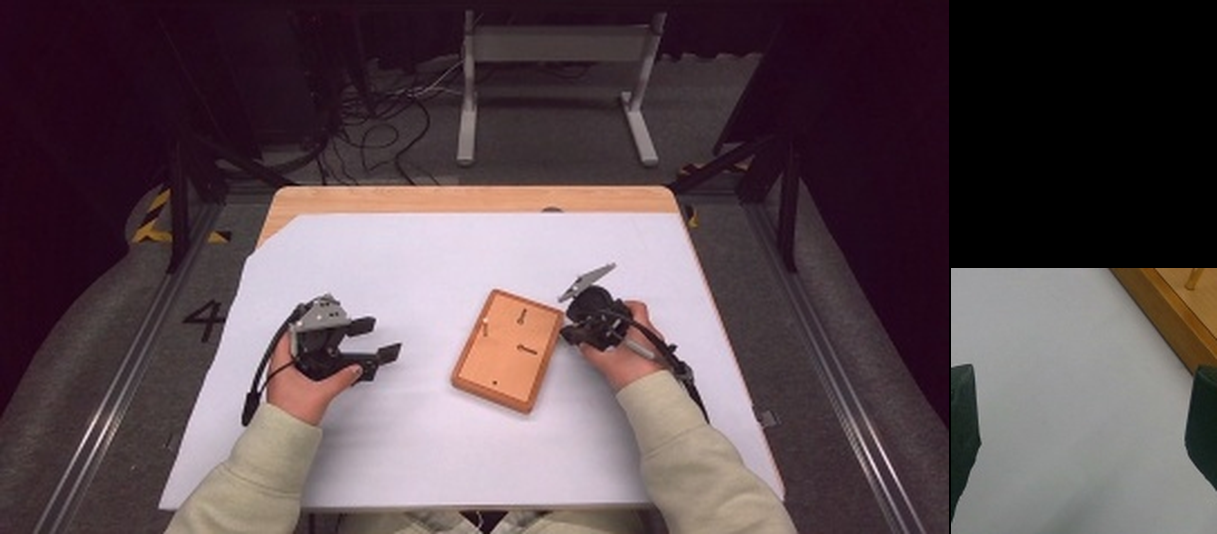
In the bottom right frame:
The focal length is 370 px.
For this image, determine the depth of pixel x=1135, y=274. Somewhere near 236 millimeters.
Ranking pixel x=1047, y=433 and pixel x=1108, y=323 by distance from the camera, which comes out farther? Pixel x=1108, y=323 lies farther out.
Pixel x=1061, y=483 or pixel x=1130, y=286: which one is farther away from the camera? I think pixel x=1130, y=286.
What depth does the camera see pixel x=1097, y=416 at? It's roughly 182 millimeters from the lens.
